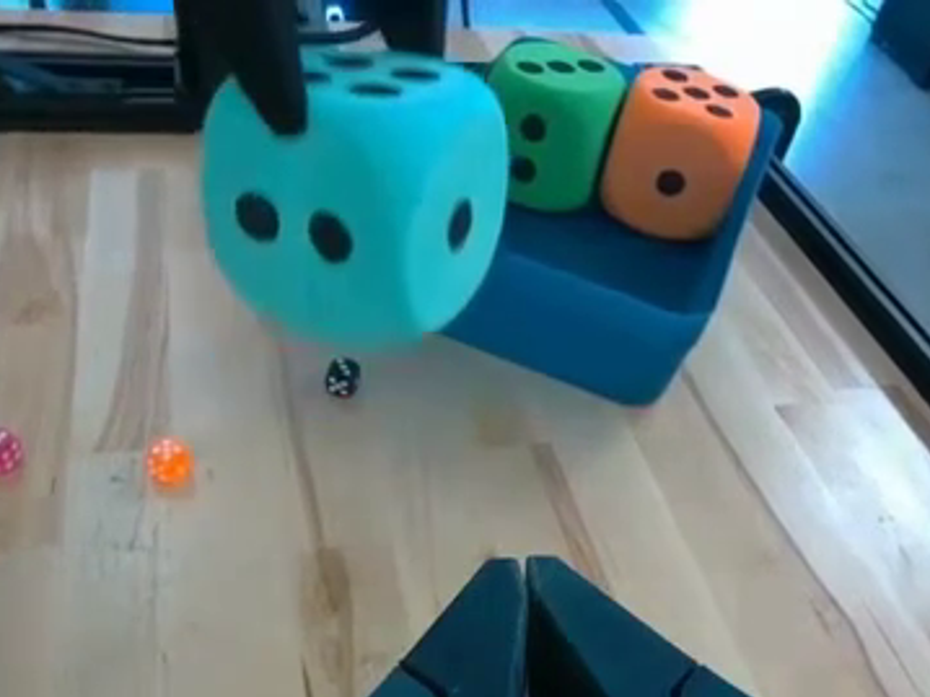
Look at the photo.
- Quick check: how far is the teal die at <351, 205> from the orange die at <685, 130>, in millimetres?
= 307
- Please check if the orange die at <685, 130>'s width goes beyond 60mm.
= yes
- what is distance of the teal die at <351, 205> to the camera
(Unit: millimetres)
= 252
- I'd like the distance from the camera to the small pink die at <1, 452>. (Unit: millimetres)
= 354
